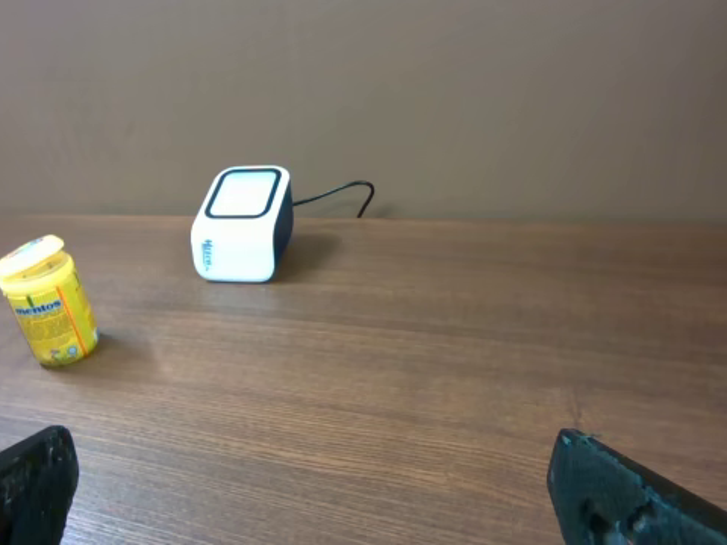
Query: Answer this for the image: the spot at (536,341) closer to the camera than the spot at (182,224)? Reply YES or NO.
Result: YES
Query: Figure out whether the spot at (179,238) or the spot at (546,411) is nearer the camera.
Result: spot at (546,411)
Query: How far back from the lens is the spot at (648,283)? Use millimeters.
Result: 472
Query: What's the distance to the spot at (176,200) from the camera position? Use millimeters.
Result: 691
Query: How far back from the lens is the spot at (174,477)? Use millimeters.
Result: 295
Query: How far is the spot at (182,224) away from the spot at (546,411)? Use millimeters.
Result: 513
